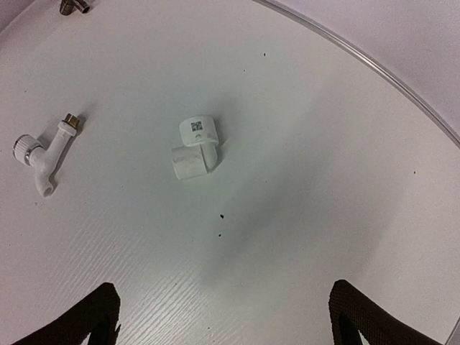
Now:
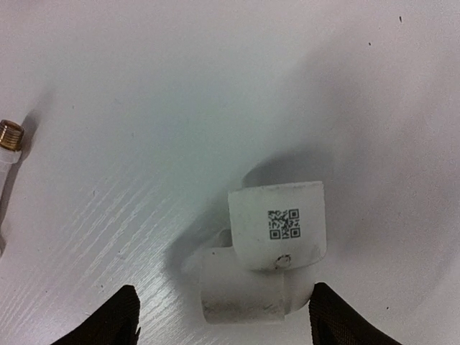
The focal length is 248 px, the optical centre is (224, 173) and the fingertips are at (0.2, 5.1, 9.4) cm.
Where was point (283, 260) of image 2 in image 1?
[198, 137]
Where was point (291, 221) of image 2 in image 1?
[199, 124]
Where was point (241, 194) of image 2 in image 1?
[183, 122]
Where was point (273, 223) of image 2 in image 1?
[193, 126]
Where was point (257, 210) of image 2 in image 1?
[187, 124]
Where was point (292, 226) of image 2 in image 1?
[199, 126]
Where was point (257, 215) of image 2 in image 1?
[187, 125]
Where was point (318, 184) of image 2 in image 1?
[208, 115]
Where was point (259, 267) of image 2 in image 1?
[190, 141]
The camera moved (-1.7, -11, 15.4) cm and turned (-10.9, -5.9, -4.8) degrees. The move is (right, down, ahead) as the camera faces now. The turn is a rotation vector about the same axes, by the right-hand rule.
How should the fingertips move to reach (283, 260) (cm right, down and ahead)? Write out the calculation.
Match in image 1: (198, 137)
Lens distortion: small
With the camera's turn undone = (198, 137) rotated by (10.9, 5.9, 4.8) degrees = (228, 86)
Disparity in y = 86 - 260 = -174 px
Pixels from centre = 86 - 173 = -87 px
Depth = (focal length · move down - pixels from centre · move ahead) / disparity = (248 · (-11) - (-87) · 15.4) / (-174) = (-2728 - (-1339.8)) / (-174) = -1388.2 / (-174) = 8.0 cm
Right of the camera ≈ 2.0 cm
Down from the camera ≈ 3.0 cm
From the fingertips = (right, down, depth) - fingertips = (2.0, 3.0, 8.0) - (0.2, 5.1, 9.4) = (1.8, -2.1, -1.4) cm
Between the fingers? no
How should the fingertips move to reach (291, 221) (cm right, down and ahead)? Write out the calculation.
Match in image 1: (199, 124)
Lens distortion: small
With the camera's turn undone = (199, 124) rotated by (10.9, 5.9, 4.8) degrees = (230, 72)
Disparity in y = 72 - 221 = -149 px
Pixels from centre = 72 - 173 = -101 px
Depth = (focal length · move down - pixels from centre · move ahead) / disparity = (248 · (-11) - (-101) · 15.4) / (-149) = (-2728 - (-1555.4)) / (-149) = -1172.6 / (-149) = 7.9 cm
Right of the camera = (x - centre x) · depth / focal length = (291 - 224) · 7.9 / 248 = 2.1 cm
Down from the camera = (y - centre y) · depth / focal length = (221 - 173) · 7.9 / 248 = 1.5 cm
From the fingertips = (right, down, depth) - fingertips = (2.1, 1.5, 7.9) - (0.2, 5.1, 9.4) = (1.9, -3.6, -1.5) cm
Between the fingers? no
